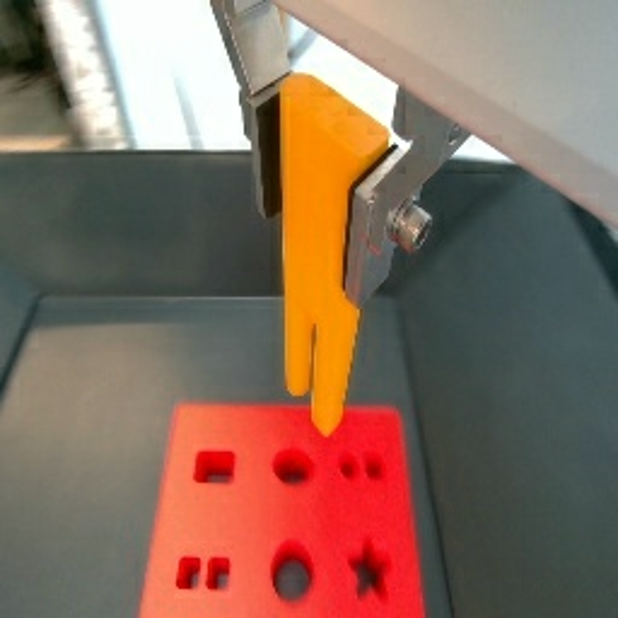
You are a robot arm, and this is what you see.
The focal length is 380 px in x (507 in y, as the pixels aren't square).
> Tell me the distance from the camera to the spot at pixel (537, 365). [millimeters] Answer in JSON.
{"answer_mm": 357}
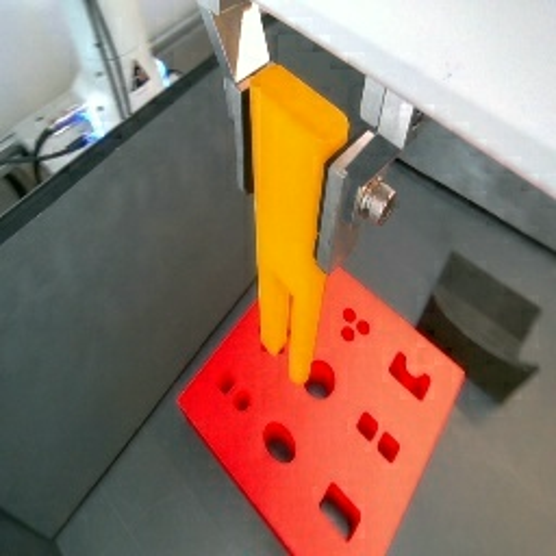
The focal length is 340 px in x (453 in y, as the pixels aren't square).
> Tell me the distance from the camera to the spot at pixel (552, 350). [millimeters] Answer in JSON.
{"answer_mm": 443}
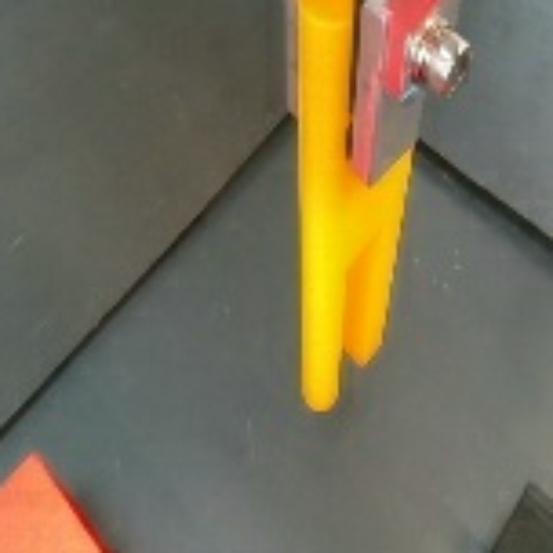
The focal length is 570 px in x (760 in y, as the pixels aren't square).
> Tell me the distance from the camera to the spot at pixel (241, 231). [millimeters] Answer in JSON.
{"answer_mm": 344}
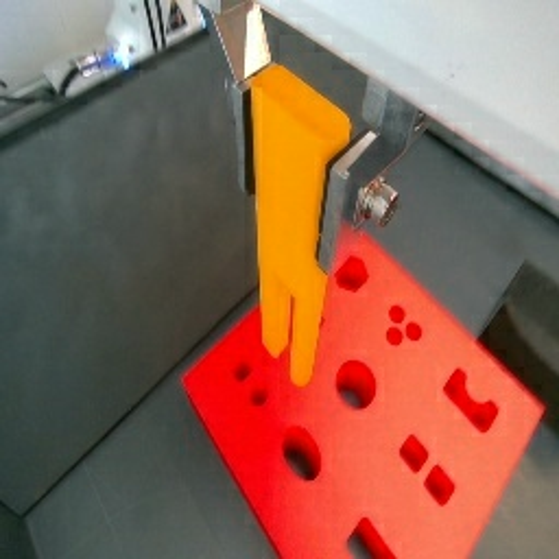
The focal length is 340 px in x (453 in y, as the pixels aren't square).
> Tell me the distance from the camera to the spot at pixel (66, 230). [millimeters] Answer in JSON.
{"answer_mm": 310}
